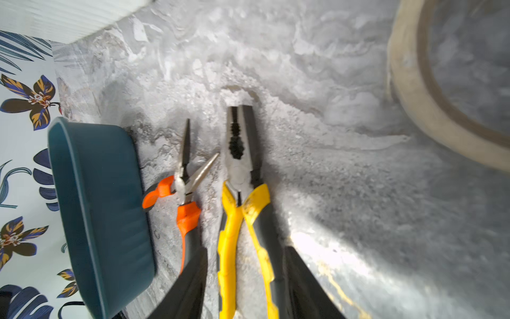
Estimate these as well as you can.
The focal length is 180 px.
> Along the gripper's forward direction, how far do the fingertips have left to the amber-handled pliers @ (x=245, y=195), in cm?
3.5 centimeters
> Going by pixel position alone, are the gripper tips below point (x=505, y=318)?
No
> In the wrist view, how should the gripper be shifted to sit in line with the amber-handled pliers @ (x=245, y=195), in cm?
Left by 0.2 centimeters and up by 1.2 centimeters
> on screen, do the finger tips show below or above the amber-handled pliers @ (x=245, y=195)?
Below
